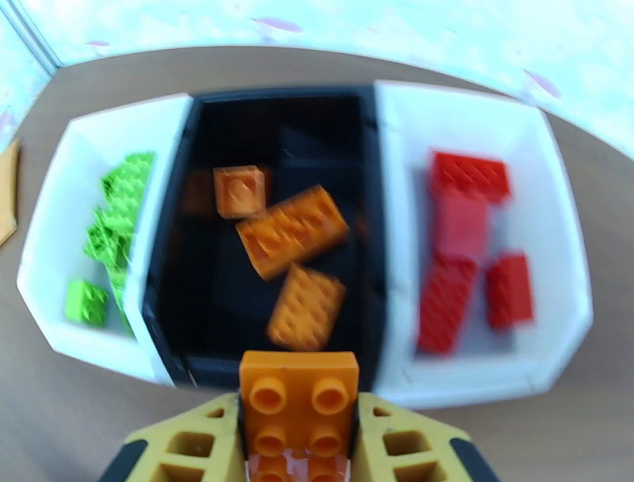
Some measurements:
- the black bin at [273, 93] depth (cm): 18.5
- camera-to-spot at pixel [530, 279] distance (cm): 17.4
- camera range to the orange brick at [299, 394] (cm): 7.5
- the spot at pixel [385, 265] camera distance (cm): 14.3
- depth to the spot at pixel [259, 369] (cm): 7.5
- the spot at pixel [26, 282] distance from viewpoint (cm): 16.2
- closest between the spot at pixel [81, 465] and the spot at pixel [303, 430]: spot at pixel [303, 430]
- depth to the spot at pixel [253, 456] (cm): 7.6
